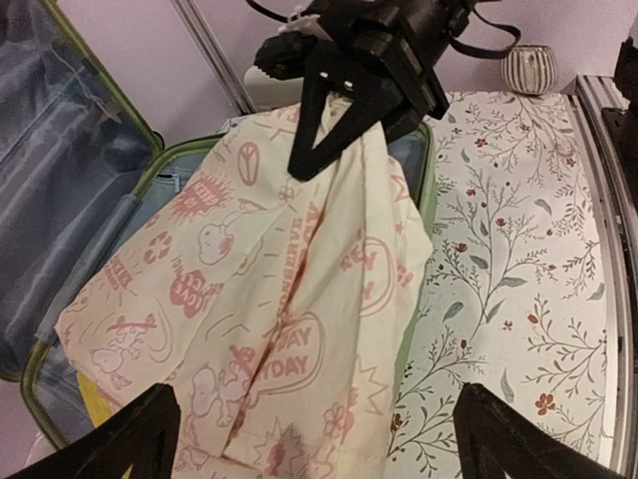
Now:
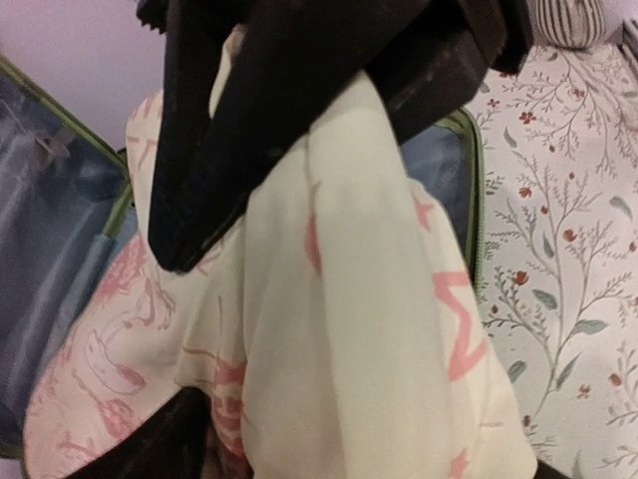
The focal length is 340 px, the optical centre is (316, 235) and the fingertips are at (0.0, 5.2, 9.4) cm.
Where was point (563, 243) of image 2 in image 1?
[495, 227]
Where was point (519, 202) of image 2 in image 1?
[466, 198]
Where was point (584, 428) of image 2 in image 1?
[509, 352]
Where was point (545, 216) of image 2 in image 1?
[484, 208]
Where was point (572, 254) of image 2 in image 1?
[502, 234]
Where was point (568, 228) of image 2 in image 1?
[500, 217]
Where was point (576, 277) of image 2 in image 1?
[503, 249]
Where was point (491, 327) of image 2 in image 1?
[438, 279]
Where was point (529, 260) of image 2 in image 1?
[469, 237]
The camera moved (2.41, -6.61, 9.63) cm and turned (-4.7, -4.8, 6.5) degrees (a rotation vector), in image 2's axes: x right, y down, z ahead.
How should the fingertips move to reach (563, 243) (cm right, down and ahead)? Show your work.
Match in image 1: (495, 227)
Lens distortion: too large to triangulate
Depth ≈ 22.0 cm
Right of the camera ≈ 19.6 cm
Down from the camera ≈ 0.7 cm
Offset = (right, down, depth) - fingertips = (19.6, 0.7, 22.0) - (0.0, 5.2, 9.4) = (19.6, -4.5, 12.6) cm
Between the fingers? no
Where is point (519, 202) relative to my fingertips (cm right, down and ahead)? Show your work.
Match in image 1: (466, 198)
Lens distortion: noticeable, but triangulation still works here
Without the rotation = (466, 198) rotated by (4.7, 4.8, -6.5) degrees = (497, 148)
Shift in y = 148 - 202 = -54 px
Pixels from centre = 148 - 235 = -87 px
Depth = (focal length × move down - pixels from centre × move ahead) / shift = (340 × (-6.61) - (-87) × 9.63) / (-54) = (-2247.4 - (-837.81)) / (-54) = -1409.59 / (-54) = 26.1 cm
Right of the camera ≈ 17.9 cm
Down from the camera ≈ -2.9 cm
Offset = (right, down, depth) - fingertips = (17.9, -2.9, 26.1) - (0.0, 5.2, 9.4) = (17.9, -8.1, 16.7) cm
Between the fingers? no
